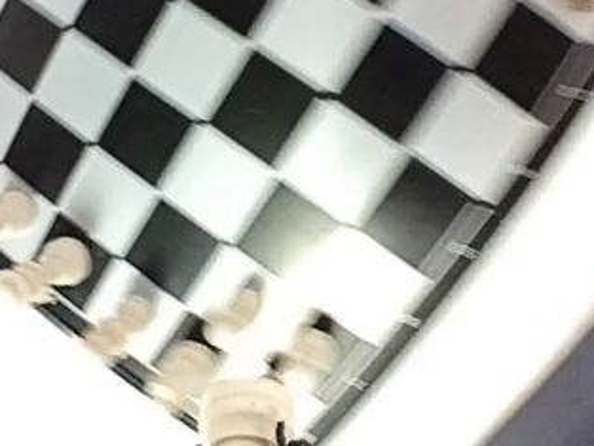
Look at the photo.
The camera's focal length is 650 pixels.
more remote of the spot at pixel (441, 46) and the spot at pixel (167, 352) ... The spot at pixel (167, 352).
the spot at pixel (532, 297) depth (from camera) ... 23 cm.
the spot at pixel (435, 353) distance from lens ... 25 cm.
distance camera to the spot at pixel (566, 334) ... 23 cm.
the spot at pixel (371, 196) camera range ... 22 cm.
